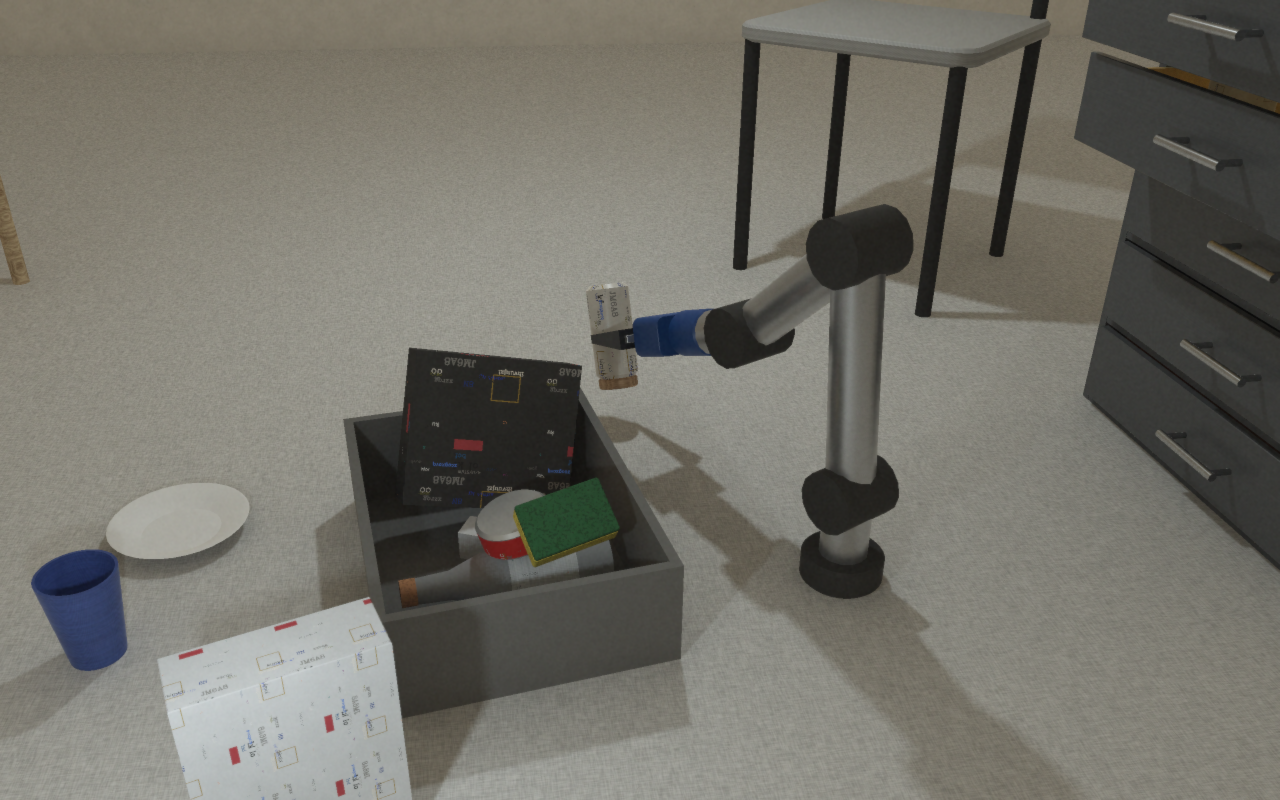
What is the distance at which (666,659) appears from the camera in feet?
3.635

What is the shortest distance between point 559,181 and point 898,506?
1499 mm

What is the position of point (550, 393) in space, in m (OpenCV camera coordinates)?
(-0.107, -0.008, 1.284)

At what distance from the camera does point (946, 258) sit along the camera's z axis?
2162 mm

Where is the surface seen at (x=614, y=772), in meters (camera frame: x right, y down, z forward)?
(-0.023, 0.341, 0.979)

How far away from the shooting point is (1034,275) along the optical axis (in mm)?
2084

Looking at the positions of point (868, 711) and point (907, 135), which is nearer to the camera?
point (868, 711)

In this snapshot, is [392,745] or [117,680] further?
[117,680]

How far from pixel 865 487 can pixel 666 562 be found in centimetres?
24.5

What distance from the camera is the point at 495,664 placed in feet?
3.415

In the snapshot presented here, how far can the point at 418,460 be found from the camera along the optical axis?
1.236m

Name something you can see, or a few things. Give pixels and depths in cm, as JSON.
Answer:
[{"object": "box", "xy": [484, 427], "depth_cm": 126.0}, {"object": "plate", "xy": [177, 521], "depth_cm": 131.7}]

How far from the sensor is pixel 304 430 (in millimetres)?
1525

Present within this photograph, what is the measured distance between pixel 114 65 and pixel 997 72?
3136mm

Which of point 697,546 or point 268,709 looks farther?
point 697,546

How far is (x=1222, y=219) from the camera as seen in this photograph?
4.252 ft

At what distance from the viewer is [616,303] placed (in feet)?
4.856

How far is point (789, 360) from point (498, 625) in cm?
86.0
